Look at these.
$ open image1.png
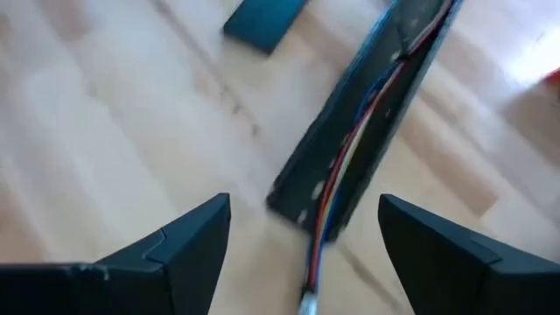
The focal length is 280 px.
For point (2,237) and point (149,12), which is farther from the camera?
Point (149,12), I'd say.
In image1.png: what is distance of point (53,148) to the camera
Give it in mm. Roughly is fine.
Close to 223 millimetres.
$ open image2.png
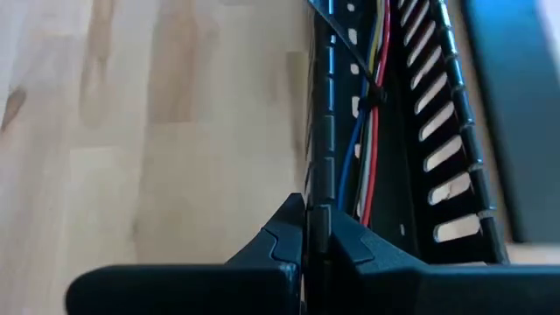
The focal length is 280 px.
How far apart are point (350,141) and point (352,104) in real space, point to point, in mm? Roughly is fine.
Estimated: 24 millimetres.
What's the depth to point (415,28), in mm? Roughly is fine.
169 millimetres or so.
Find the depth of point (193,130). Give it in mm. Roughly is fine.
Somewhere near 178 millimetres.
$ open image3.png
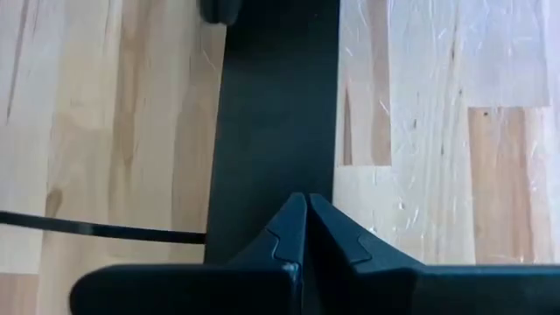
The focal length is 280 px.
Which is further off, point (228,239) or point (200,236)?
I'd go with point (200,236).
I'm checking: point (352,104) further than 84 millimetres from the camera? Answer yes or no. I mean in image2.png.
yes
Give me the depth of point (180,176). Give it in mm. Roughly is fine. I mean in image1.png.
I'd say 221 millimetres.
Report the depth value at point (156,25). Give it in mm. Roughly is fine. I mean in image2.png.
Close to 201 millimetres.
